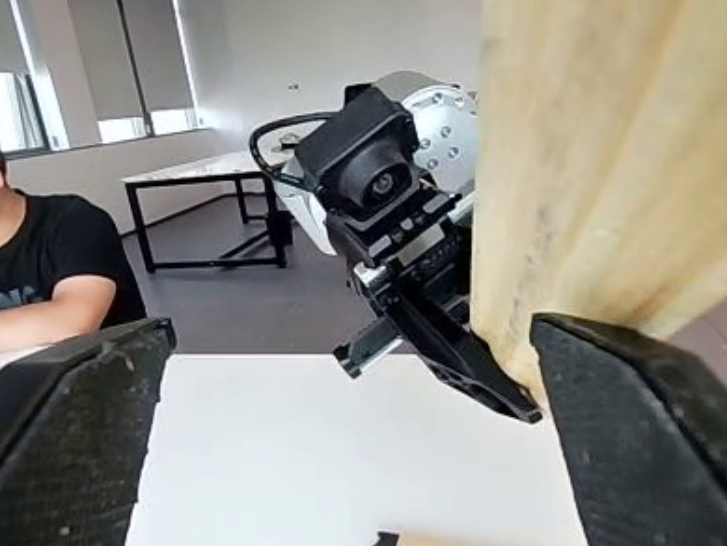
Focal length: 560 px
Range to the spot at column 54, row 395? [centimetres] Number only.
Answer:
6.3
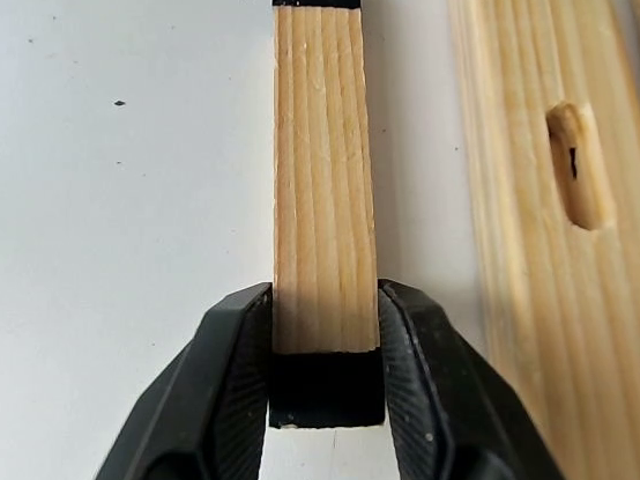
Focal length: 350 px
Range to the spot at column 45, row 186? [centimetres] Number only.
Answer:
11.8
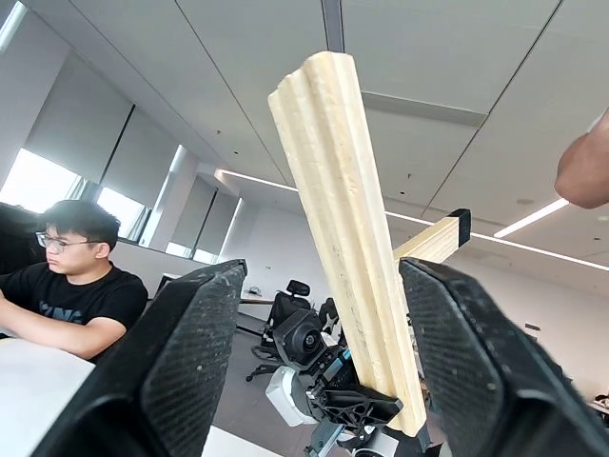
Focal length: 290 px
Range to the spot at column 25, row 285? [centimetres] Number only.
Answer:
98.7
